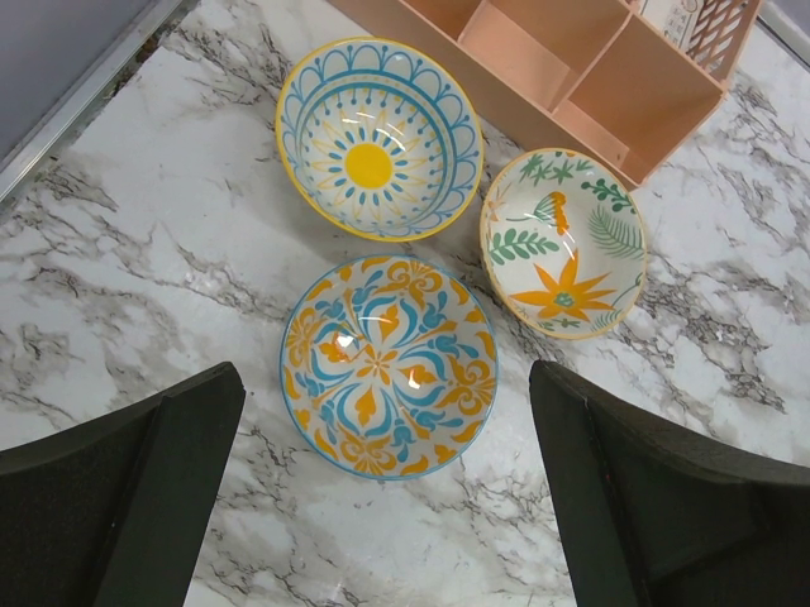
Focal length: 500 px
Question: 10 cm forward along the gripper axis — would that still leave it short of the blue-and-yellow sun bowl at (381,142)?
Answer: yes

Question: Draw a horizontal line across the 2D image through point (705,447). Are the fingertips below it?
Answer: no

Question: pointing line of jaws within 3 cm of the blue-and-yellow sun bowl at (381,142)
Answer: no

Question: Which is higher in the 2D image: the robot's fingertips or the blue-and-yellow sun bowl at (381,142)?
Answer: the blue-and-yellow sun bowl at (381,142)

